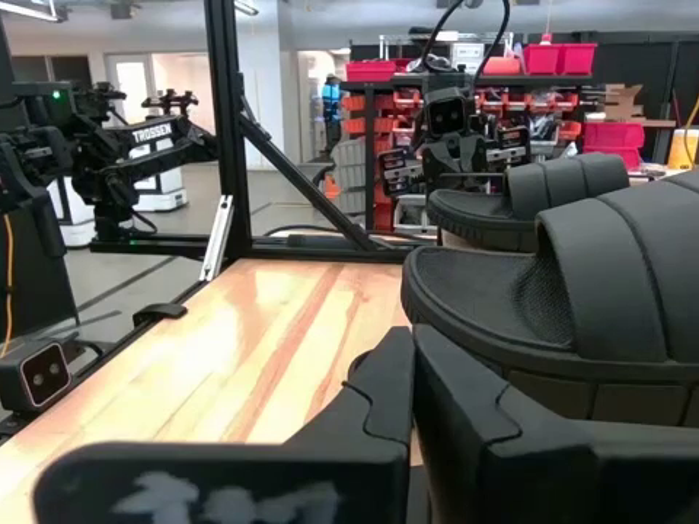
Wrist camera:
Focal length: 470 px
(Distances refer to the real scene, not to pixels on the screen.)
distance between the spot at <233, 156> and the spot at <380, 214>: 2135 millimeters.
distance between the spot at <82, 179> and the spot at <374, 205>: 2151 millimeters.
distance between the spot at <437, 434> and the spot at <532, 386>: 93 millimeters.
